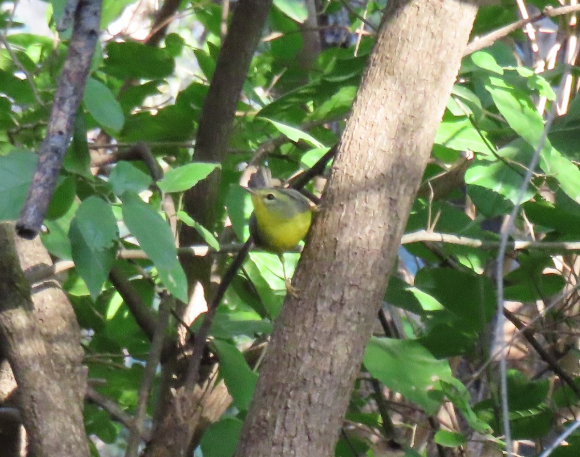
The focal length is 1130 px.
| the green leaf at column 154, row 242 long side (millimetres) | 77 |
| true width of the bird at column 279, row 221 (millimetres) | 51 |
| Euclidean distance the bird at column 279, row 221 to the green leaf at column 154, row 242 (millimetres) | 233 |
